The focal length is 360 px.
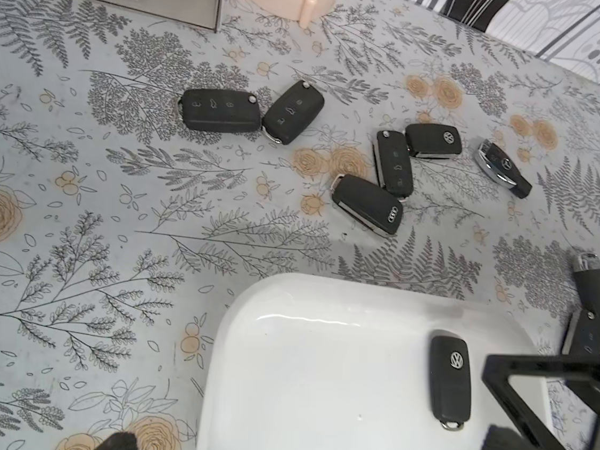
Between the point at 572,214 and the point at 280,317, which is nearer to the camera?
the point at 280,317

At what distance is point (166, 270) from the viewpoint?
270mm

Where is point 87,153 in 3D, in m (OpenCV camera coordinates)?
(-0.162, -0.050, 0.279)

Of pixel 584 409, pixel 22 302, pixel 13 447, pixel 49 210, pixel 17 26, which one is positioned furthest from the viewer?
pixel 584 409

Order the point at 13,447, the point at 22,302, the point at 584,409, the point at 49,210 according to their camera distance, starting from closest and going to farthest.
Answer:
the point at 13,447 → the point at 22,302 → the point at 49,210 → the point at 584,409

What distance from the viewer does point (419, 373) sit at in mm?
299

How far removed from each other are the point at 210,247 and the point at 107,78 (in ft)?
0.517

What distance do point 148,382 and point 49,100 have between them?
0.702 ft

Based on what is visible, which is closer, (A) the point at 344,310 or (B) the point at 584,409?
(A) the point at 344,310

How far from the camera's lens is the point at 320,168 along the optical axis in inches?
13.41

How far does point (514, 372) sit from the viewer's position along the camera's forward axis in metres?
0.180

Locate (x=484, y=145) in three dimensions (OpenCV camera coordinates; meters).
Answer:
(0.205, -0.082, 0.400)

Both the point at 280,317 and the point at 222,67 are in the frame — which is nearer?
the point at 280,317

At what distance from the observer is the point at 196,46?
341 mm

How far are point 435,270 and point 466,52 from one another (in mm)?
282

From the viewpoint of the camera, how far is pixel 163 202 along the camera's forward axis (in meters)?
0.285

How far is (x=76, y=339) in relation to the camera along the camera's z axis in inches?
9.40

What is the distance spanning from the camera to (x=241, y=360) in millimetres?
262

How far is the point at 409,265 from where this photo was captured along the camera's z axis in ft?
1.101

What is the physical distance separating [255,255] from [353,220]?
0.320ft

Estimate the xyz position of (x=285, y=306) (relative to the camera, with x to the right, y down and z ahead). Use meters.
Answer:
(-0.011, 0.061, 0.283)

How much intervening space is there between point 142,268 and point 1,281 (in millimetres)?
85

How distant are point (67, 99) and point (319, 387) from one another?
287mm
